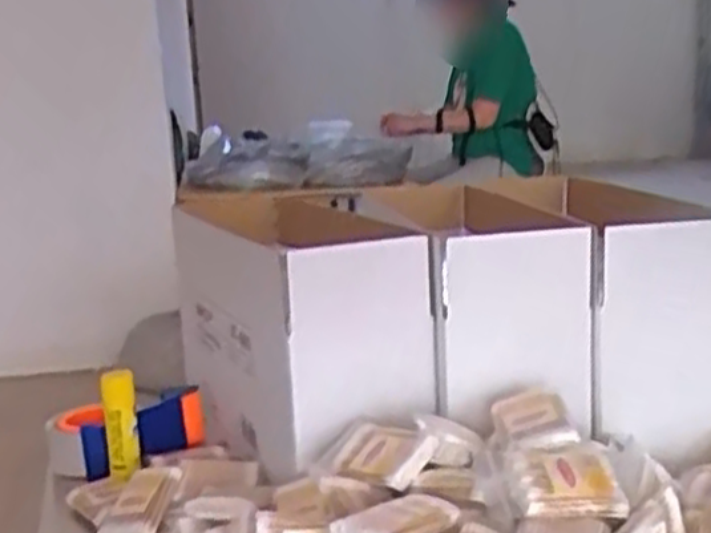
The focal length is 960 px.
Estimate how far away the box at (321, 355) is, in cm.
94.0
